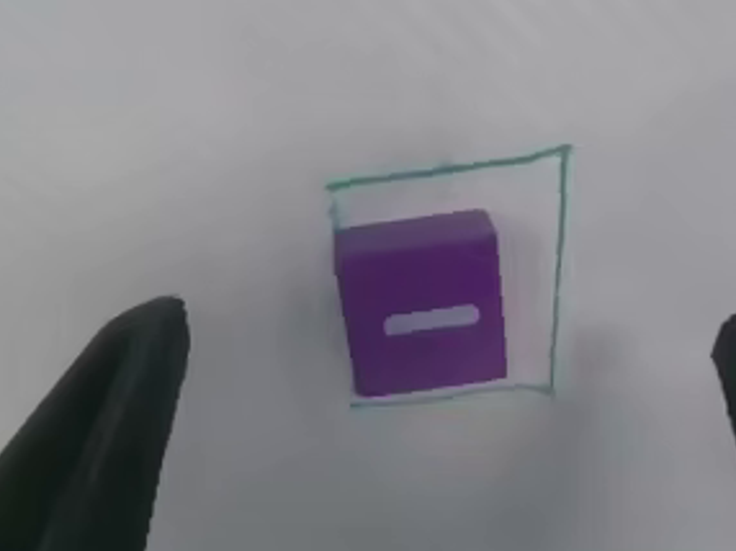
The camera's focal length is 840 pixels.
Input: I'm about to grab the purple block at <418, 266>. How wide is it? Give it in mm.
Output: Probably around 29 mm.
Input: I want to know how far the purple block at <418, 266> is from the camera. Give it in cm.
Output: It's about 15.0 cm away.
